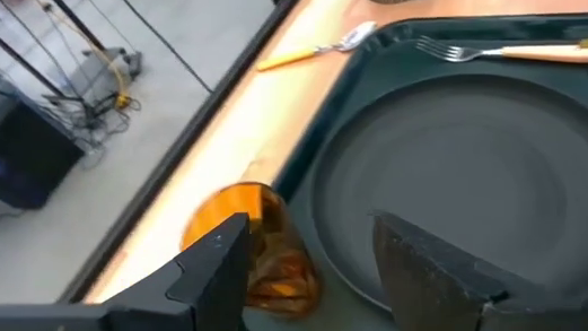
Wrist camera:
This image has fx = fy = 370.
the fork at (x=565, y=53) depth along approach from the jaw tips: 28.2 cm
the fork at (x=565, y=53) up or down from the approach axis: up
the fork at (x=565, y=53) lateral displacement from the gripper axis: right 27.7 cm
